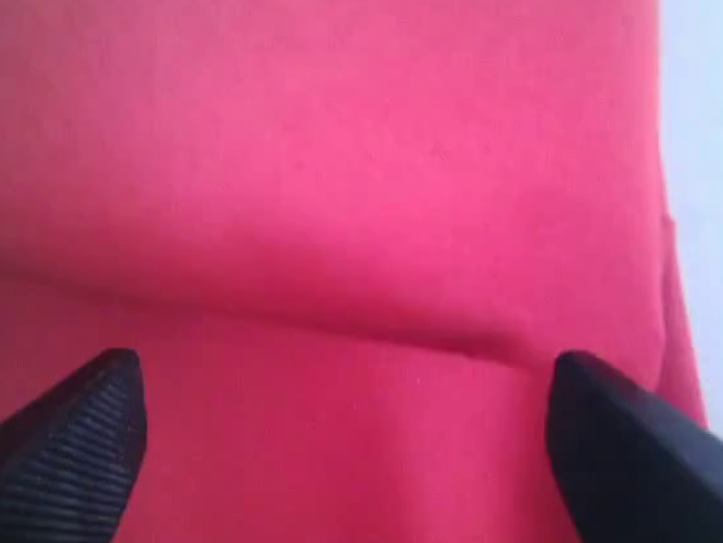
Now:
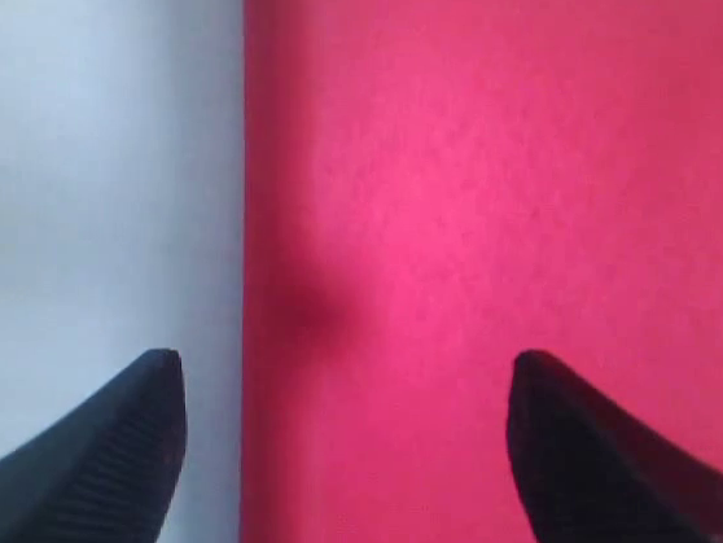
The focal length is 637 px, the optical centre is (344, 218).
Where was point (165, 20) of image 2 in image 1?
out of view
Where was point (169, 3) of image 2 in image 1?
out of view
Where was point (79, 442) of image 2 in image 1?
on the gripper
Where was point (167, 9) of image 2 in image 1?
out of view
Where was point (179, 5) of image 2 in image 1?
out of view
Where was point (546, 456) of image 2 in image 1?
on the gripper
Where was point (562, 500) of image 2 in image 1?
on the gripper
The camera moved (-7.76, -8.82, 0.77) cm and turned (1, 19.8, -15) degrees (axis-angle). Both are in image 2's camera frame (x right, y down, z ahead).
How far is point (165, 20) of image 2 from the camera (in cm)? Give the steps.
Match in image 1: out of view, so can't triangulate
Estimated depth: about 14.9 cm
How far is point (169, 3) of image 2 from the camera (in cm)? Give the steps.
Match in image 1: out of view, so can't triangulate
Estimated depth: about 14.8 cm
